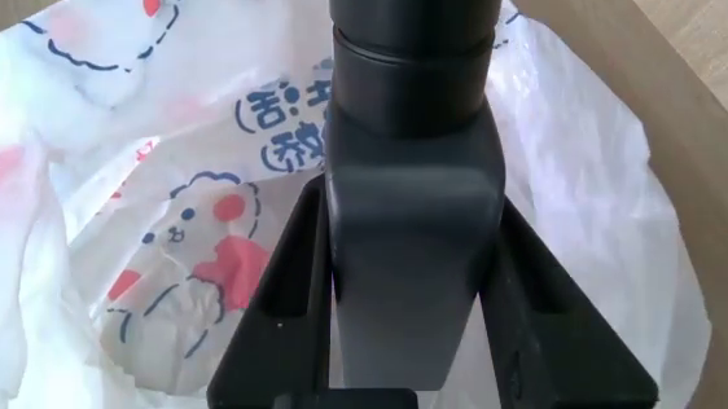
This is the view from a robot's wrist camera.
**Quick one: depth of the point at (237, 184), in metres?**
About 0.218 m

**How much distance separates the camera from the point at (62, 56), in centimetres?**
About 13.0 cm

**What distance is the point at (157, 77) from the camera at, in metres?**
About 0.170 m

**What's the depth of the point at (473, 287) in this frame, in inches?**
About 3.9 in

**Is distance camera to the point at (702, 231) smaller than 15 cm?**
No

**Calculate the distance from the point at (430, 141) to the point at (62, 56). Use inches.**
About 4.8 in

